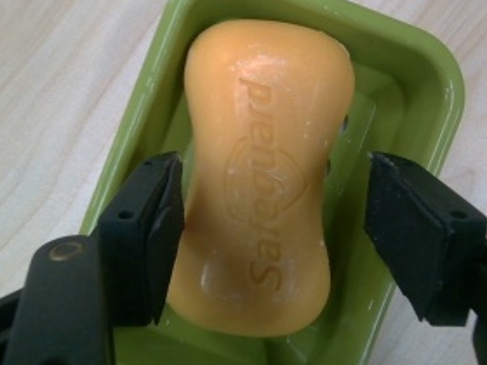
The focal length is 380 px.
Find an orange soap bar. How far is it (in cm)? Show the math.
Pixel: (266, 70)
Edge pixels: (238, 332), (275, 23)
Span in pixels = √((275 - 238)² + (332 - 23)²) = 311 px
True span ≈ 8.7 cm
Depth = focal length × true span / span in pixels = 380 × 8.7 / 311 = 10.6 cm
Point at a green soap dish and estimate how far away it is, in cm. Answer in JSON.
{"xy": [407, 98], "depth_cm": 12.4}
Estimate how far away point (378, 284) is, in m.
0.11
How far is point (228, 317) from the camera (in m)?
0.10
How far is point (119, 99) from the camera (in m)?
0.14
